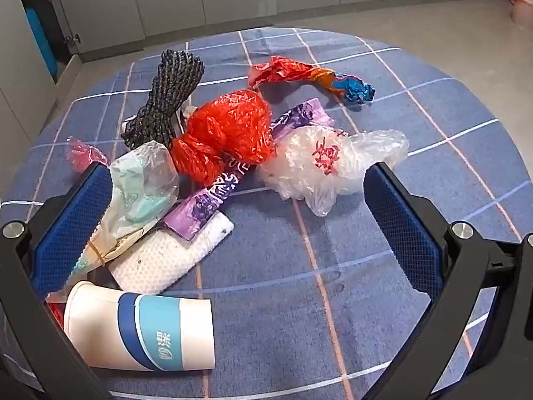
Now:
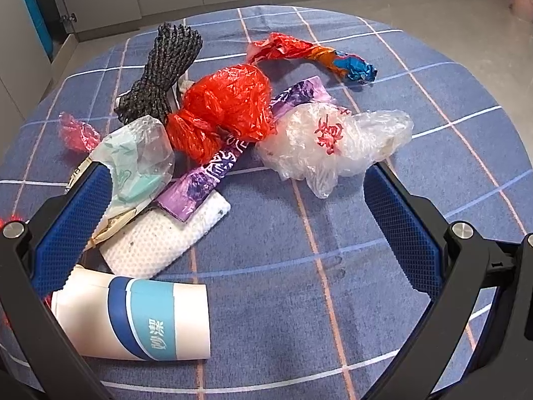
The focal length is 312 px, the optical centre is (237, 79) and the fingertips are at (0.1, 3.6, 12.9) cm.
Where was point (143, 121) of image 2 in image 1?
[149, 146]
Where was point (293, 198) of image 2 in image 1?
[294, 217]
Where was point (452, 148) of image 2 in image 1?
[449, 163]
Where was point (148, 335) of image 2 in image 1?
[156, 346]
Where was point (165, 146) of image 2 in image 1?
[170, 170]
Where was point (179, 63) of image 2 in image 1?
[182, 90]
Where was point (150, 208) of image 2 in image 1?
[156, 228]
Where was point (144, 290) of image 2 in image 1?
[152, 305]
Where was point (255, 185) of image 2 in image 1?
[257, 205]
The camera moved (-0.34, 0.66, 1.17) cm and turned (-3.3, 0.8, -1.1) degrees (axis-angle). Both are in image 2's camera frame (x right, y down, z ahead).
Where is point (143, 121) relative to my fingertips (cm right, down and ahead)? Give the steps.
Match in image 1: (149, 146)
Lens distortion: small
Without the rotation = (149, 146) rotated by (3.3, -0.8, 1.1) degrees = (144, 126)
Parallax in y = 126 - 121 = 5 px, too small to triangulate
Depth ≈ 22.2 cm
Right of the camera ≈ -6.9 cm
Down from the camera ≈ 3.1 cm
From the fingertips = (right, down, depth) - fingertips = (-6.9, 3.1, 22.2) - (0.1, 3.6, 12.9) = (-7.0, -0.5, 9.3) cm
Between the fingers? no
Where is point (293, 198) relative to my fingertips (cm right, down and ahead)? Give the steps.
Match in image 1: (294, 217)
Lens distortion: too large to triangulate
Depth ≈ 24.3 cm
Right of the camera ≈ 4.7 cm
Down from the camera ≈ 9.9 cm
From the fingertips = (right, down, depth) - fingertips = (4.7, 9.9, 24.3) - (0.1, 3.6, 12.9) = (4.6, 6.3, 11.4) cm
Between the fingers? no
